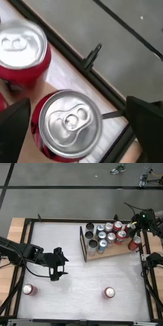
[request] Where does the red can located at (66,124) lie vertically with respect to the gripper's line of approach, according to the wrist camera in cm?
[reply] 1.6 down
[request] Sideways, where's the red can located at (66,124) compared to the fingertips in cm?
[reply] 0.7 left
